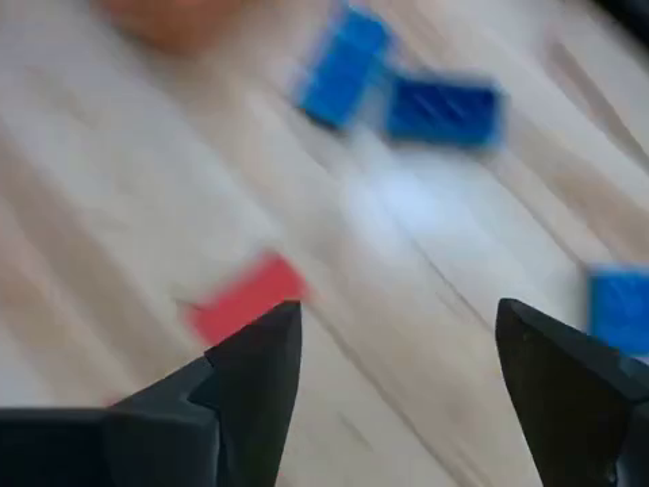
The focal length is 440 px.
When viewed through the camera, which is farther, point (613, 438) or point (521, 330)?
point (521, 330)

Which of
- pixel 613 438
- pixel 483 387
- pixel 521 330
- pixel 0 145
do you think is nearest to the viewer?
pixel 613 438

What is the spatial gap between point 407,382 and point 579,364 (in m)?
0.188

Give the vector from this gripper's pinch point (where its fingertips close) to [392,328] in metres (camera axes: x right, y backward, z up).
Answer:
(0.022, -0.143, -0.030)

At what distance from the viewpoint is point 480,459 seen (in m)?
0.237

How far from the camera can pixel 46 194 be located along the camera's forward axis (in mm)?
294

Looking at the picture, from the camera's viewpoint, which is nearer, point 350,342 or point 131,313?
point 350,342

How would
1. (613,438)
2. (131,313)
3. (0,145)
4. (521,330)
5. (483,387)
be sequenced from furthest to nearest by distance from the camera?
1. (0,145)
2. (131,313)
3. (483,387)
4. (521,330)
5. (613,438)

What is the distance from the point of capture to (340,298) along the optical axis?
0.257m

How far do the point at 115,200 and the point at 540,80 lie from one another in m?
0.271

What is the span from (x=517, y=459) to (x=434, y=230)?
135 mm

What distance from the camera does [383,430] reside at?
0.809 feet

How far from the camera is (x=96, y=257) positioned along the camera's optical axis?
28.4cm

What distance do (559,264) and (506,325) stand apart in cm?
16.9

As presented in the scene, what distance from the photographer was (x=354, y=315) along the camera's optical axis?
0.255 m

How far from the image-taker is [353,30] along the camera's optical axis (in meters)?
0.250

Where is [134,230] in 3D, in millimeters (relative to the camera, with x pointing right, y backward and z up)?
(-118, -282, 8)

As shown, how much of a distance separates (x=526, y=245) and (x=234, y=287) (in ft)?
0.555

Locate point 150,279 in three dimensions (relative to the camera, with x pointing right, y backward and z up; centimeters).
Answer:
(-10.7, -27.7, -2.2)

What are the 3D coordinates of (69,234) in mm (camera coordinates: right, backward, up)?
(-162, -289, 5)

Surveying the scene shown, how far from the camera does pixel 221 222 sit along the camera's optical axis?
27.3 centimetres

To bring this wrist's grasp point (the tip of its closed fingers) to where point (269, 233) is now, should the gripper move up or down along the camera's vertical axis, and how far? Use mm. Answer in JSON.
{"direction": "up", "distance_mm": 25}

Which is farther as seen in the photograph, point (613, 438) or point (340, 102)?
point (340, 102)

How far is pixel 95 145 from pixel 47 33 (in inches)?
3.43

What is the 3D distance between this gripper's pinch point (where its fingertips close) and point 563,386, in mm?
42

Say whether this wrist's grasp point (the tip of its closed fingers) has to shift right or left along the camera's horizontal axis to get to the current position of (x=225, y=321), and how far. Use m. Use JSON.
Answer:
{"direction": "left", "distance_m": 0.073}

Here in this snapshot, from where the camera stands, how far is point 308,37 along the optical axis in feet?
0.901
